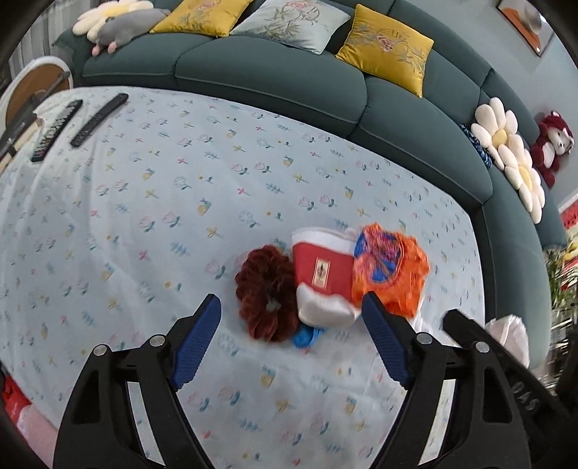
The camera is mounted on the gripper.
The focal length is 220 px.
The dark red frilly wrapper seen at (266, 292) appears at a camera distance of 19.6 centimeters.
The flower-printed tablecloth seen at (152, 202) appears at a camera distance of 22.5 centimeters.
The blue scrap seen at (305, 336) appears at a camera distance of 18.7 centimeters.
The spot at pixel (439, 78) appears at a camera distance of 76.2 centimeters.
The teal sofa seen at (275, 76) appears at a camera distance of 58.4 centimeters.
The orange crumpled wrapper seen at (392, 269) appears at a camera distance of 20.8 centimeters.
